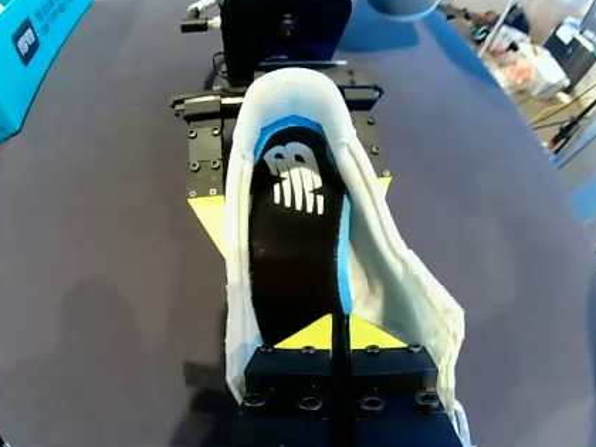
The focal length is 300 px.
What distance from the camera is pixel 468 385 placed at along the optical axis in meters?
0.17

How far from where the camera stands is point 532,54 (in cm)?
136.6

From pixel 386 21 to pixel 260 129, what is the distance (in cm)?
35.3

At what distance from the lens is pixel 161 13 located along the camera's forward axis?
1.086 feet

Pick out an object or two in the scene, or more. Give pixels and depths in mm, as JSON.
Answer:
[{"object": "black insole", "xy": [294, 223], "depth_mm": 158}]

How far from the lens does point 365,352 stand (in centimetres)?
8.6

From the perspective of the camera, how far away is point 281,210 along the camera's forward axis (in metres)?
0.16

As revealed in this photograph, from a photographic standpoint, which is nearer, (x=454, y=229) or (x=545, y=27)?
(x=454, y=229)

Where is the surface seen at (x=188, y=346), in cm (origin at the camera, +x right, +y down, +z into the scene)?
(-7.5, 8.1, 17.8)

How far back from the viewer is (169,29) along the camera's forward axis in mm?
311

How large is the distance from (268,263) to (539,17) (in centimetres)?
293.9

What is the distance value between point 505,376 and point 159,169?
1.065 feet

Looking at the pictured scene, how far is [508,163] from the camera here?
0.831ft

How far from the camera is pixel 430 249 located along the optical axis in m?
0.21

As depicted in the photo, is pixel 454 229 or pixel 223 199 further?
pixel 454 229

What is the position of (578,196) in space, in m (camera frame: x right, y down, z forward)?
(0.580, -0.045, 0.421)

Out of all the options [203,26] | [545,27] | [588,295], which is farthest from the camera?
[545,27]

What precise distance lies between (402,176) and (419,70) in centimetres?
16.3
